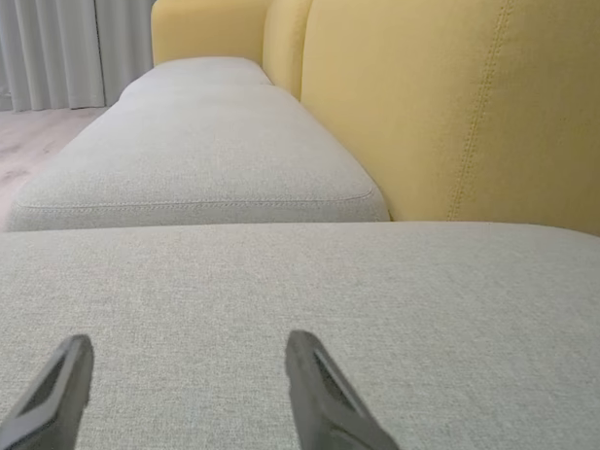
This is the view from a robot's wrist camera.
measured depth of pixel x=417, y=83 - 72.8 centimeters
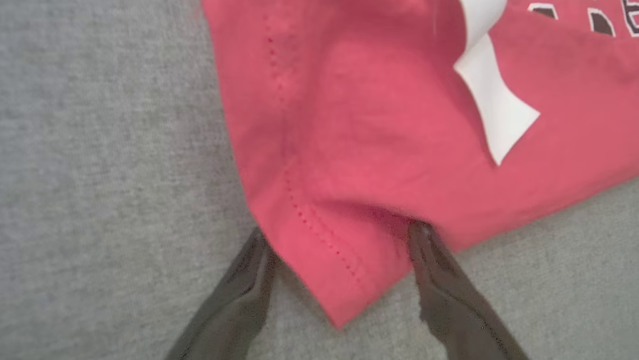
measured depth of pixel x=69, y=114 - 8.6 centimeters
